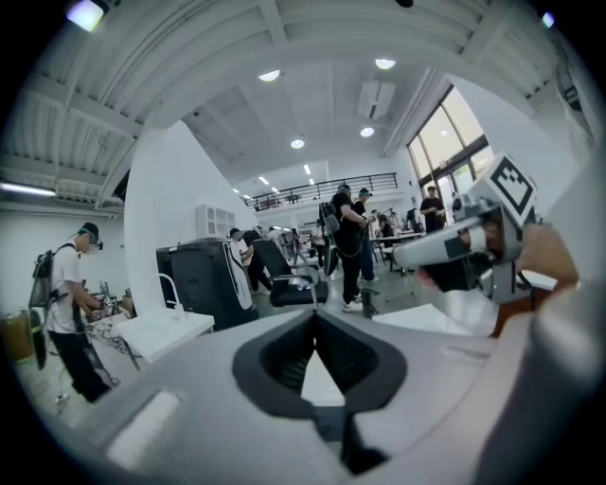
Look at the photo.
Along the viewing direction, how far away is the point at (203, 287)? Measure in metres. Just the number.
1.0
Quick one: depth of the point at (318, 278)? Measure in metres. Just the number.
1.5
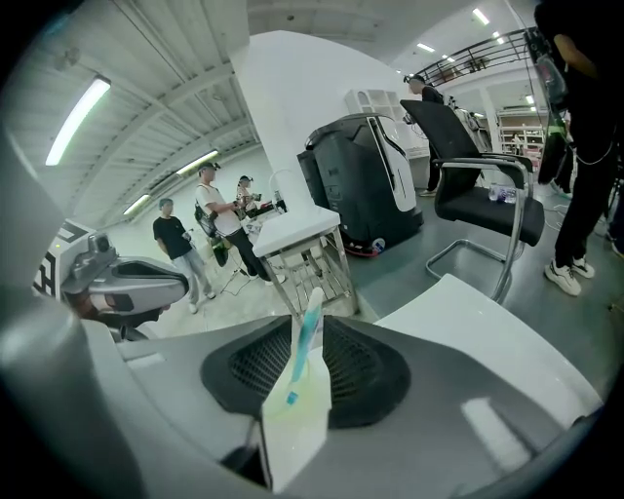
Along the viewing direction, how far away is the point at (175, 202)? Measure in metres. Just the number.
3.7
Quick one: depth of the point at (192, 140)? Measure in metres. Just the number.
2.4
